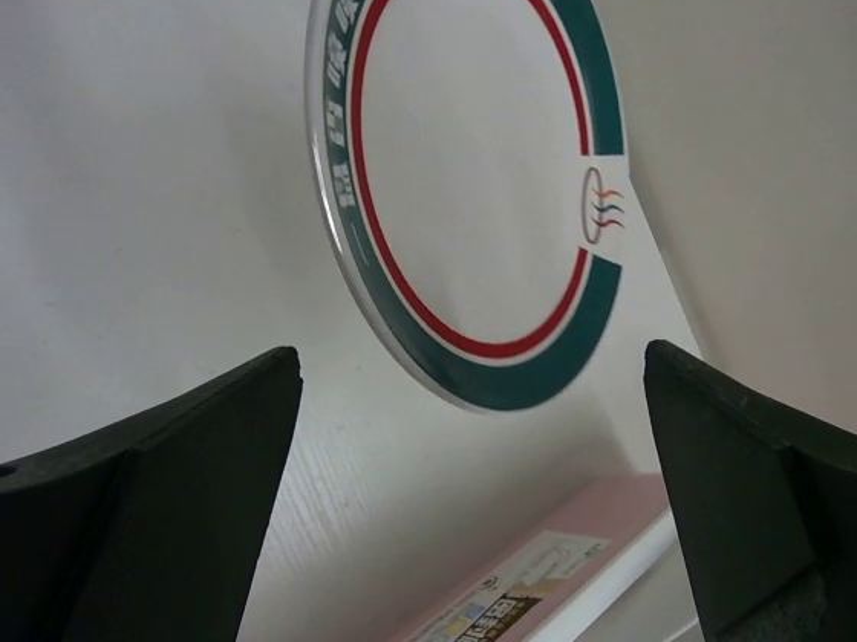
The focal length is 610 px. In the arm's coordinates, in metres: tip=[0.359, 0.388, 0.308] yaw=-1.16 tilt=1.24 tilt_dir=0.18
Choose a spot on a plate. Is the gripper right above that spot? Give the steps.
Plate: at (467, 138)
Where the gripper would land: (421, 371)
Gap right in the picture ~ 0.019 m
Gap up in the picture ~ 0.084 m
Picture right, in the arm's axes = (cos(yaw), sin(yaw)) = (cos(-1.16), sin(-1.16)) = (0.399, -0.917)
Picture up, in the arm's axes = (-sin(yaw), cos(yaw)) = (0.917, 0.399)
Move = gap right * picture right + gap up * picture up = 0.019 * (0.399, -0.917) + 0.084 * (0.917, 0.399) = (0.085, 0.016) m
Target = tip + move = (0.359, 0.388) + (0.085, 0.016) = (0.444, 0.404) m
Distance to move = sqrt(0.085**2 + 0.016**2) = 0.086 m
Lined up (within 0.02 m)? 0.086 >= 0.02, so no
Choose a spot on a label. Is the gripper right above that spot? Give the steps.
Label: at (536, 572)
Where the gripper would land: (421, 371)
Gap right in the picture ~ 0.169 m
Gap up in the picture ~ -0.092 m
Picture right, in the arm's axes = (cos(yaw), sin(yaw)) = (cos(-1.16), sin(-1.16)) = (0.399, -0.917)
Picture up, in the arm's axes = (-sin(yaw), cos(yaw)) = (0.917, 0.399)
Move = gap right * picture right + gap up * picture up = 0.169 * (0.399, -0.917) + (-0.092) * (0.917, 0.399) = (-0.017, -0.192) m
Target = tip + move = (0.359, 0.388) + (-0.017, -0.192) = (0.342, 0.196) m
Distance to move = sqrt((-0.017)**2 + (-0.192)**2) = 0.193 m
Lined up (within 0.02 m)? 0.193 >= 0.02, so no
